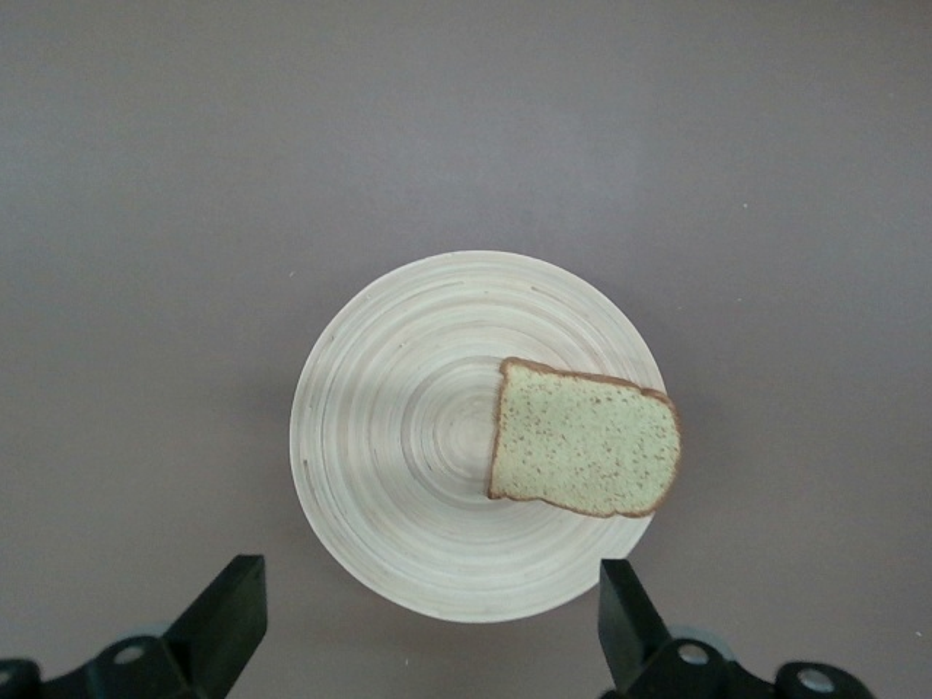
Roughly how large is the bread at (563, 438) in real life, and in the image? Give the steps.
True size ≈ 14.0 cm
Edges: (496, 426), (678, 459)
Size in pixels = √((678 − 496)² + (459 − 426)²) = 185 px
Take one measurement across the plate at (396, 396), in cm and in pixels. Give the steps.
True size ≈ 30.1 cm
Edges: (455, 621), (492, 253)
Size in pixels = √((492 − 455)² + (621 − 253)²) = 370 px
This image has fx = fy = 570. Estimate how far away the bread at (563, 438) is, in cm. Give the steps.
Distance from the camera = focal length × true size / size in pixels = 570 × 14.0 / 185 = 43.1 cm
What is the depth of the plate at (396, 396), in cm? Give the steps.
Distance from the camera = focal length × true size / size in pixels = 570 × 30.1 / 370 = 46.4 cm
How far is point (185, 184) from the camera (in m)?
0.452
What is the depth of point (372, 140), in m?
0.447
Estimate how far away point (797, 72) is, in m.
0.436
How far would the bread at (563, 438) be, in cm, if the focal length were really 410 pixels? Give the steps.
Distance from the camera = focal length × true size / size in pixels = 410 × 14.0 / 185 = 31.0 cm
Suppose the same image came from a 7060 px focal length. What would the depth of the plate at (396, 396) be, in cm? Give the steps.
Distance from the camera = focal length × true size / size in pixels = 7060 × 30.1 / 370 = 574.3 cm
